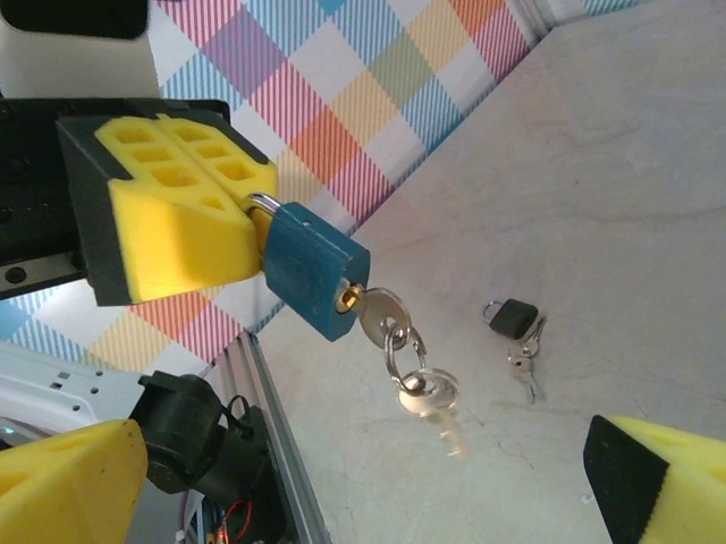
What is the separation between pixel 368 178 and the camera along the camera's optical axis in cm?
74.9

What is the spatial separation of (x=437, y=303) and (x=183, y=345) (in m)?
0.455

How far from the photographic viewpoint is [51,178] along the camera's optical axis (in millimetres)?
142

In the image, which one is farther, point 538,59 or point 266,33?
point 538,59

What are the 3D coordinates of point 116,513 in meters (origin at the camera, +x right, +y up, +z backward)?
(-0.046, -0.046, -0.084)

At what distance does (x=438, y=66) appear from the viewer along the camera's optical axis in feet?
2.418

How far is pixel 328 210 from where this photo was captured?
74.0 centimetres

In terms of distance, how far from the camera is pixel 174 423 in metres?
0.384

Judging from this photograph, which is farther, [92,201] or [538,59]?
[538,59]

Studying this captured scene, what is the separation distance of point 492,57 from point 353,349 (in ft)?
1.909

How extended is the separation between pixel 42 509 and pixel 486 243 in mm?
455

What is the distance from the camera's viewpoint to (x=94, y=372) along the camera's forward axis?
0.397m

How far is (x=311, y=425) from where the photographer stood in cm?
46.5

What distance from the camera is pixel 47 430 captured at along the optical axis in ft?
1.234

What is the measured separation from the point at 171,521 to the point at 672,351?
537mm

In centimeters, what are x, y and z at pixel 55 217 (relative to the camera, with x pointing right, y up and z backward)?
(-10.1, 1.9, -14.8)

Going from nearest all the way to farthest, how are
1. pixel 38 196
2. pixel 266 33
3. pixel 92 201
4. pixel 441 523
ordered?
pixel 92 201 → pixel 38 196 → pixel 441 523 → pixel 266 33

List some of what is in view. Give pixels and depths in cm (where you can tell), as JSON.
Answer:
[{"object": "ring", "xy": [397, 347]}, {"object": "dark padlock", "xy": [513, 315], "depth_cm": 36.5}]
